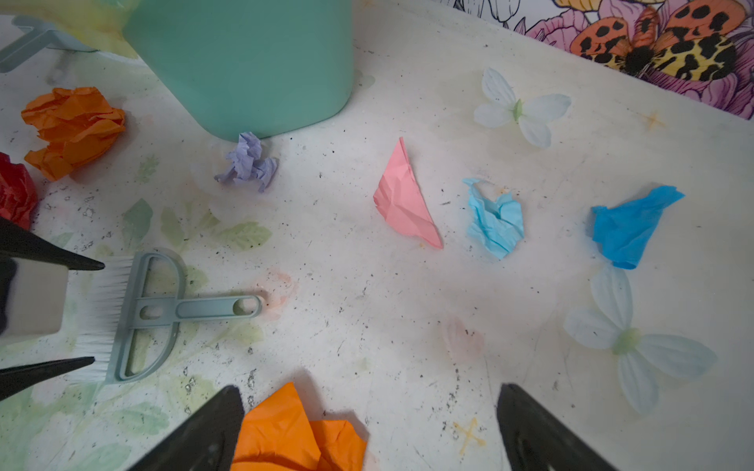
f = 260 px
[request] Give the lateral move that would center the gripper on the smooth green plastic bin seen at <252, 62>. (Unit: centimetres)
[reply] 9.3 centimetres to the left
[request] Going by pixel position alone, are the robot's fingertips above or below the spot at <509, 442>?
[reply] Above
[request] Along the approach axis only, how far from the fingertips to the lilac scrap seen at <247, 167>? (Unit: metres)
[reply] Around 0.209 metres
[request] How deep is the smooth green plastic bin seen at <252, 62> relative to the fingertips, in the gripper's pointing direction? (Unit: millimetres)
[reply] Around 198 millimetres
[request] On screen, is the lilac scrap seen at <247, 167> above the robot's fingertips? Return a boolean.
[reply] True
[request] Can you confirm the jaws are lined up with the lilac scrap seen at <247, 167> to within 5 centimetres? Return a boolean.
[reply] False
